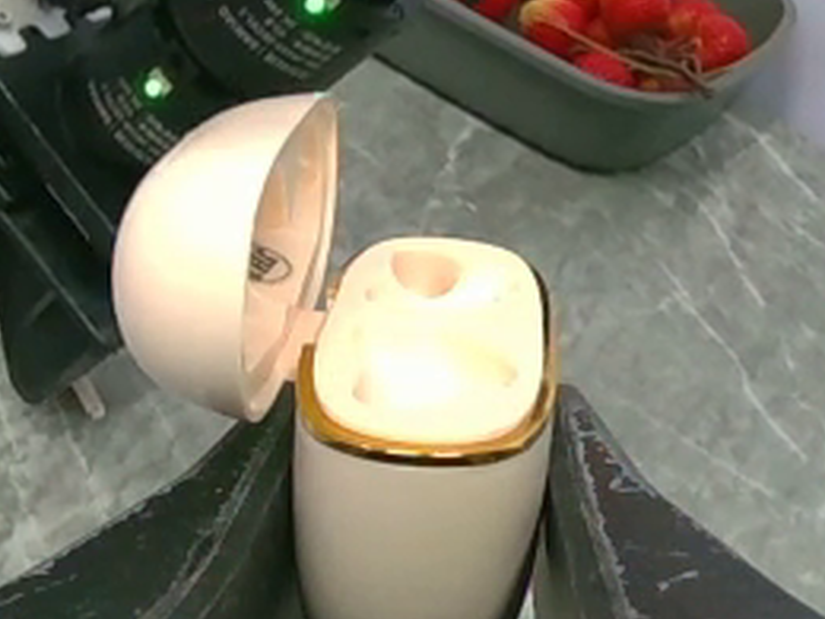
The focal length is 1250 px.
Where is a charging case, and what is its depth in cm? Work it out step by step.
Location: (417, 363)
Edge pixels: (208, 120), (520, 603)
Span in the image = sqrt((520 - 208)**2 + (603 - 120)**2) = 575 px
Physical span ~ 5.2 cm
Distance = focal length * physical span / span in the image = 1250 * 5.2 / 575 = 11.3 cm
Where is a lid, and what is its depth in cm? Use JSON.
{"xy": [220, 265], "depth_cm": 10.0}
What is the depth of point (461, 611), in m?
0.11
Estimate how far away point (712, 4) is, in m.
0.75
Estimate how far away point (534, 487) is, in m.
0.11
